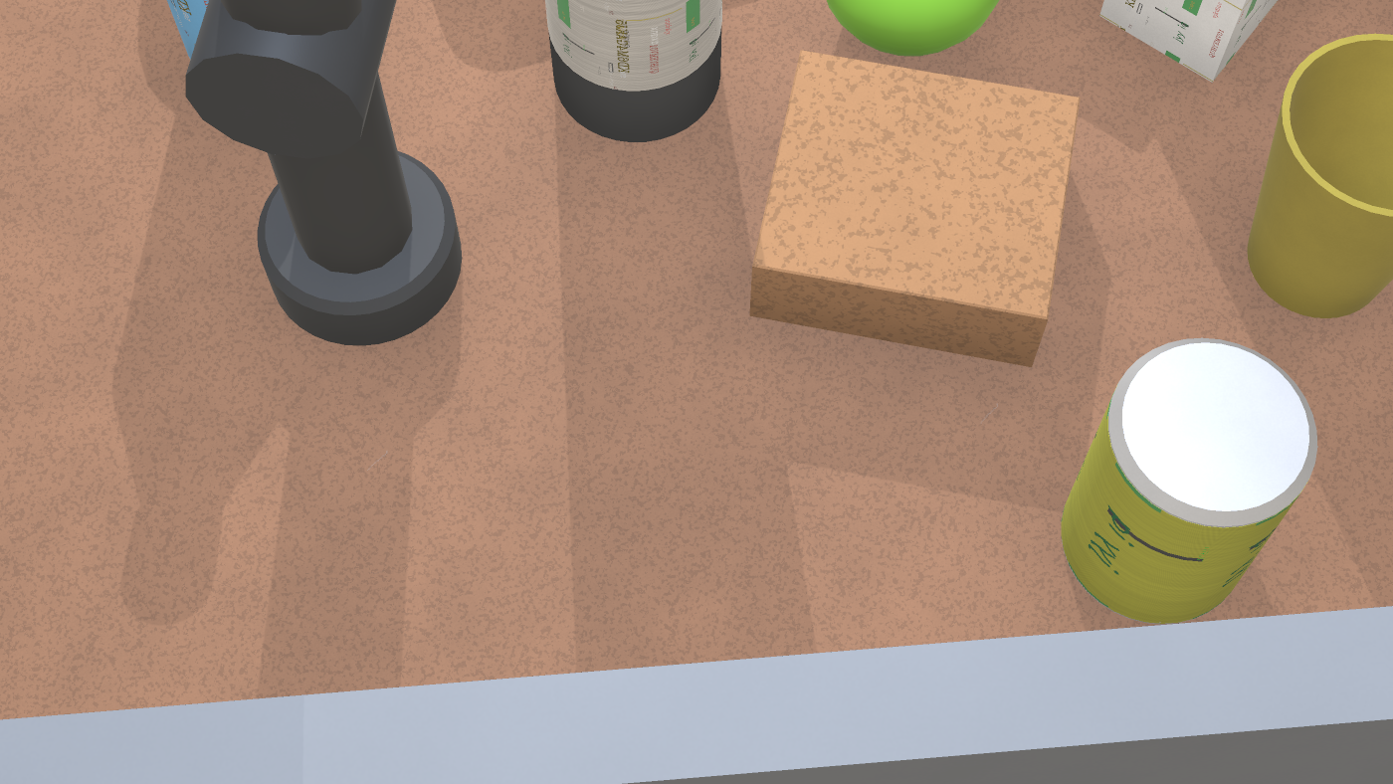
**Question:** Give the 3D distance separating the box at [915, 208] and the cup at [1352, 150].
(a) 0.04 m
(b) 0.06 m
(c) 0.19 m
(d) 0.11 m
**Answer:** (c) 0.19 m

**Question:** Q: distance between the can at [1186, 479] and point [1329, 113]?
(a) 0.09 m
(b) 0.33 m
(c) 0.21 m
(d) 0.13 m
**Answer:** (c) 0.21 m

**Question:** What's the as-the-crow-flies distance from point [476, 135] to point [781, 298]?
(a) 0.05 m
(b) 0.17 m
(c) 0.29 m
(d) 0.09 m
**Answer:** (b) 0.17 m

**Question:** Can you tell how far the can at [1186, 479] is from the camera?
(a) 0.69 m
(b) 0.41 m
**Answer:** (a) 0.69 m

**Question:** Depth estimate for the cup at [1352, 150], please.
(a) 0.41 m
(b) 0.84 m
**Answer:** (b) 0.84 m

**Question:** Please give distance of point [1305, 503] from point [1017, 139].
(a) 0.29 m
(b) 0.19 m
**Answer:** (b) 0.19 m

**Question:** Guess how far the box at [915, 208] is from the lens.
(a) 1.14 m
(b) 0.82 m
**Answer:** (b) 0.82 m

